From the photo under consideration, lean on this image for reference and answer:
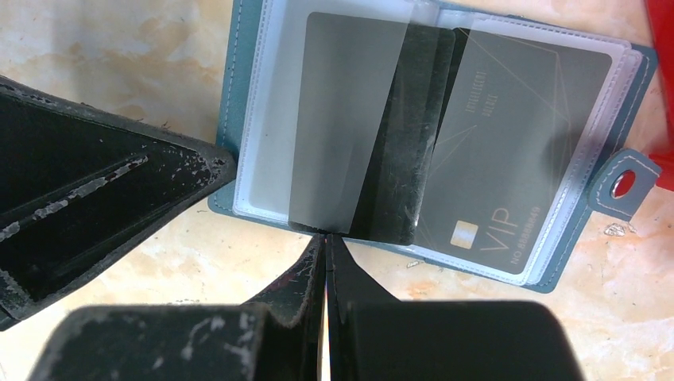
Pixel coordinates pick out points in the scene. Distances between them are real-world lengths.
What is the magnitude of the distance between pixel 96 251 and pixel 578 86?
0.174 meters

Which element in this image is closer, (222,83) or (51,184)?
(51,184)

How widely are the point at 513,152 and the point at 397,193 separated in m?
0.047

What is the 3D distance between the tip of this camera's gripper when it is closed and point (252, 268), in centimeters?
4.8

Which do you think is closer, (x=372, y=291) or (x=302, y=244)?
(x=372, y=291)

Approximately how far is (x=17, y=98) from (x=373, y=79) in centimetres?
10.8

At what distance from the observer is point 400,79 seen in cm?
12.9

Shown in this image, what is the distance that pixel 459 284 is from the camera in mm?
160

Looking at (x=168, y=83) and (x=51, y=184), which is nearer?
(x=51, y=184)

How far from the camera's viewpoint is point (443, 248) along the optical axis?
14.5cm

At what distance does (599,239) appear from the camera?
147 mm

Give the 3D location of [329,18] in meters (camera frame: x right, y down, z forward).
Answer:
(-0.003, -0.065, 0.127)

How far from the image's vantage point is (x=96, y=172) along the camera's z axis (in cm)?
10.8

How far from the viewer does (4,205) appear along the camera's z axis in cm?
9.4

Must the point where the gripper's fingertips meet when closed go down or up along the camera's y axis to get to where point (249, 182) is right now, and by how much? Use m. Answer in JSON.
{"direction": "up", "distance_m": 0.025}

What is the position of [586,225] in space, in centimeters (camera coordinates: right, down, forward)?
(10.7, 1.4, 14.6)

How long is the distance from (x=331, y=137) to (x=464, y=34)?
0.202 ft

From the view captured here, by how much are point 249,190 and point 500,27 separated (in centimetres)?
11.5

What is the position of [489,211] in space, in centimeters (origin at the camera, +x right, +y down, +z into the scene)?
(6.1, 0.8, 13.8)

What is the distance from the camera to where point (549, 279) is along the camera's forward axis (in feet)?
0.477

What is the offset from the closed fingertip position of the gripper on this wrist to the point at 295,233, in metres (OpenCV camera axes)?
(-0.016, -0.001, 0.014)

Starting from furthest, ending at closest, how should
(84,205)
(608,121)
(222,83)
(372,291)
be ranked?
(222,83)
(608,121)
(84,205)
(372,291)

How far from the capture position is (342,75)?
0.432 feet

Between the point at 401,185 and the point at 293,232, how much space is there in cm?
5.7

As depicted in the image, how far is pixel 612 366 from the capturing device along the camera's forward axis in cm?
16.2

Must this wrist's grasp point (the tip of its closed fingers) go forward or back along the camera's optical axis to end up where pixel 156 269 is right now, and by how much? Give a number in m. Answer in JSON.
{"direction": "forward", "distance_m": 0.031}

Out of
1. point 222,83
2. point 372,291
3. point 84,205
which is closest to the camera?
point 372,291
